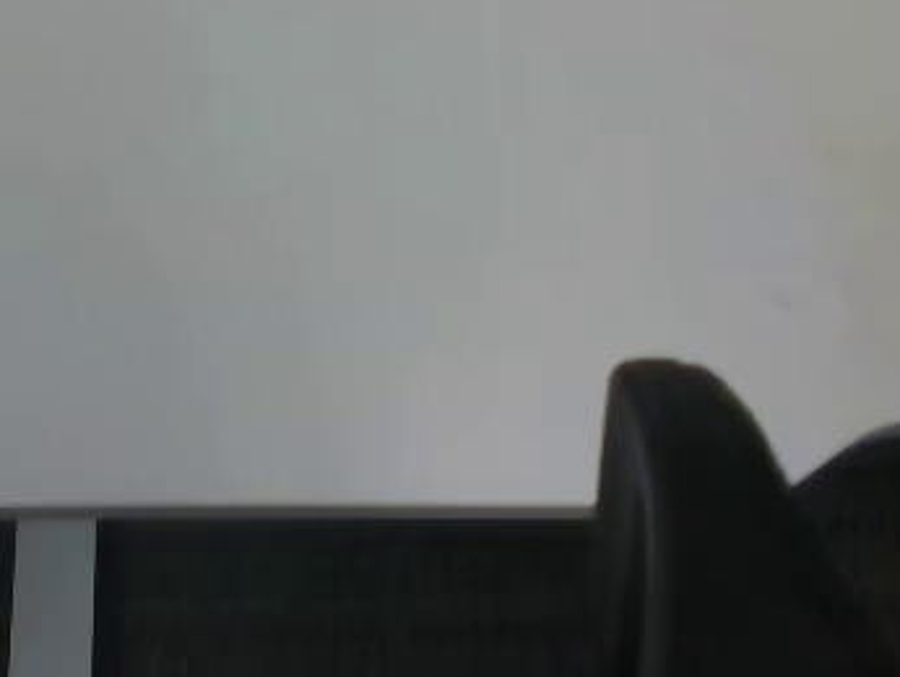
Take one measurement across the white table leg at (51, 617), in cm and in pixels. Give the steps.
Actual size: about 6.7 cm
Endpoints: (13, 617), (91, 619)
Size in pixels = sqrt((91 - 13)^2 + (619 - 617)^2) = 78 px
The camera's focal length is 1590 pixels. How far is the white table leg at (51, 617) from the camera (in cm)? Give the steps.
Depth = focal length * actual size / size in pixels = 1590 * 6.7 / 78 = 136.6 cm
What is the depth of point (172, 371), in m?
0.483
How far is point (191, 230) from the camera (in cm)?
50.3
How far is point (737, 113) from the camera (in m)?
0.519
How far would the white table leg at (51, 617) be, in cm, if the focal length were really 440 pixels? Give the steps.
Depth = focal length * actual size / size in pixels = 440 * 6.7 / 78 = 37.8 cm
